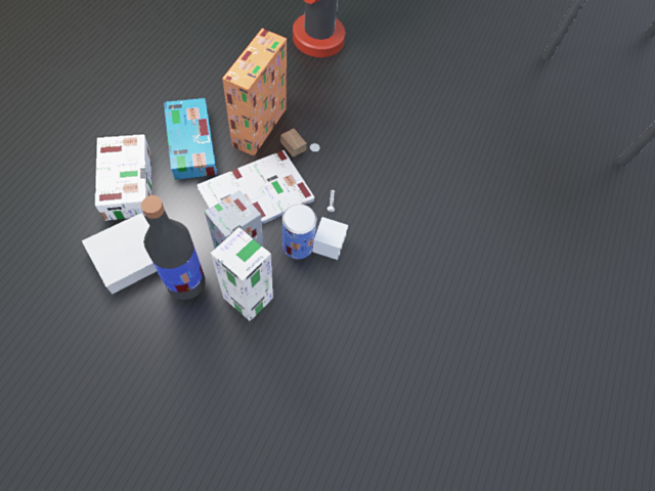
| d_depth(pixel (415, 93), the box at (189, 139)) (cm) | 17.5 |
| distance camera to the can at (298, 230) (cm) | 95.7 |
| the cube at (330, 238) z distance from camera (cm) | 102.9 |
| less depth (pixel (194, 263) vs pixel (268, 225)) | pixel (194, 263) |
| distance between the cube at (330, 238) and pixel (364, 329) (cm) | 19.7 |
